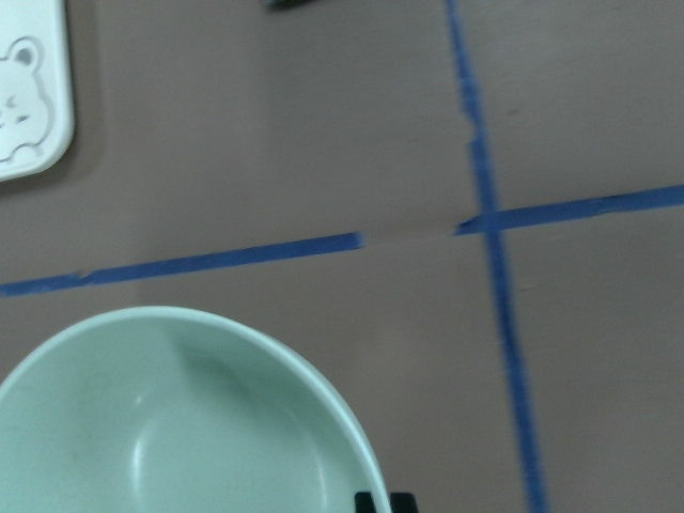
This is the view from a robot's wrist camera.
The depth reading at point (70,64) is 34.1 cm.
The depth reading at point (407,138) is 27.8 cm.
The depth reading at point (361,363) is 27.8 cm.
